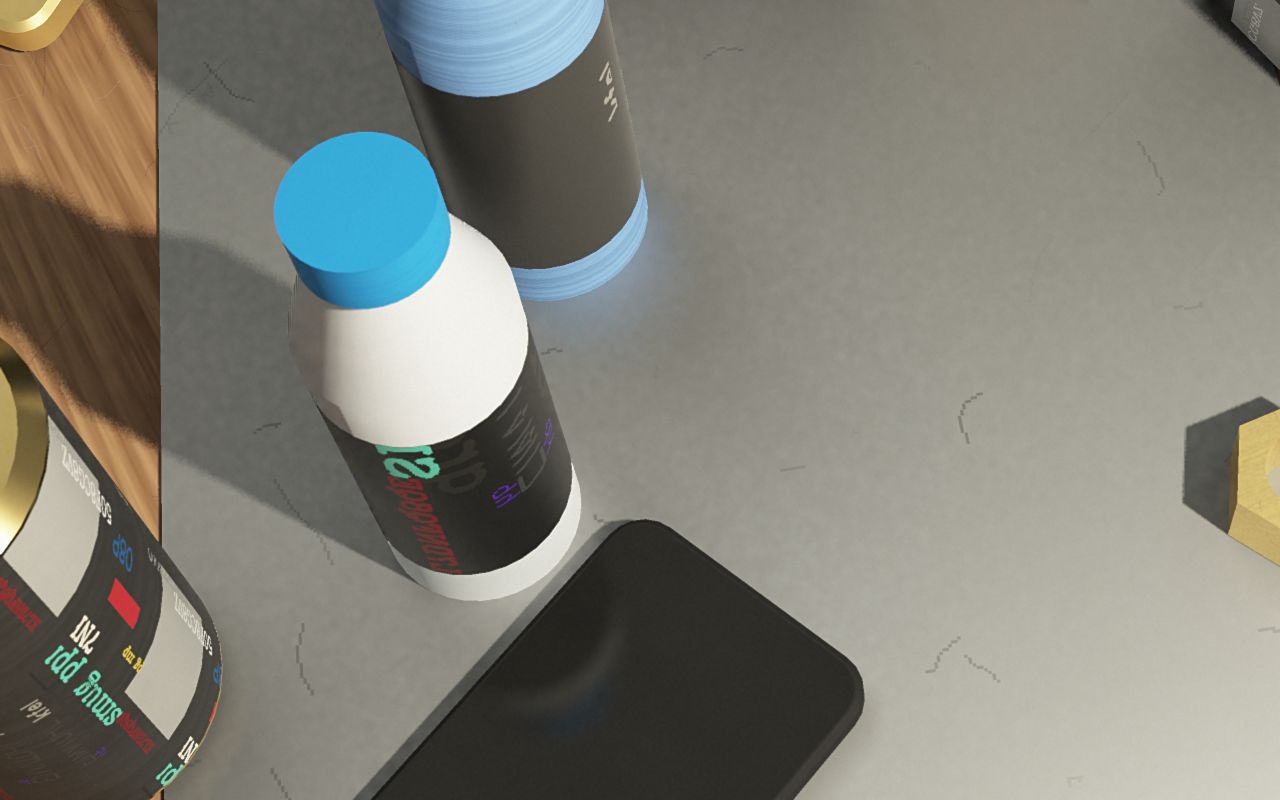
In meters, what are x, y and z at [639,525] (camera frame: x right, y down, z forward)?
(0.000, 0.028, 0.502)

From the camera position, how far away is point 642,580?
496 millimetres

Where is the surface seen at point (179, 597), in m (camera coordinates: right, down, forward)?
(-0.098, 0.042, 0.475)

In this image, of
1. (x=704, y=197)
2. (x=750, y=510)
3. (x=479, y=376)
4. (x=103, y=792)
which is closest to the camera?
(x=479, y=376)

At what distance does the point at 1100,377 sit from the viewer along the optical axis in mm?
516

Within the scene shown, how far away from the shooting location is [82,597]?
423mm

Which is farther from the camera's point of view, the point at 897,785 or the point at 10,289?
the point at 10,289

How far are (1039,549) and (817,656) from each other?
0.057 metres

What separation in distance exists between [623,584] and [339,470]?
3.06 inches

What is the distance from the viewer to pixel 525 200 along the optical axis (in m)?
0.502

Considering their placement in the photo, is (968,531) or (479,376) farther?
(968,531)

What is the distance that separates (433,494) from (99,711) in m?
0.080

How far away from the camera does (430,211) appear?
399mm

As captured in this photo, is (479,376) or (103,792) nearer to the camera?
(479,376)

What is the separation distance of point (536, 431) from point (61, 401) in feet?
0.478

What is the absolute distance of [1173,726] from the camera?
0.475 m

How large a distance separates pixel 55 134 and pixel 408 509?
183 mm

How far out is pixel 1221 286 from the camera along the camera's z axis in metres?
0.523

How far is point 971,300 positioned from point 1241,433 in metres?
0.074

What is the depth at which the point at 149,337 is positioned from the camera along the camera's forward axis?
1.810 ft

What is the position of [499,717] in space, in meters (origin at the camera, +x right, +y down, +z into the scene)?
(-0.030, 0.069, 0.485)

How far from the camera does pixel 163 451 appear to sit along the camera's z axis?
1.753 feet

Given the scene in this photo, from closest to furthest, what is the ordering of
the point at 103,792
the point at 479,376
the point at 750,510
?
the point at 479,376 → the point at 103,792 → the point at 750,510
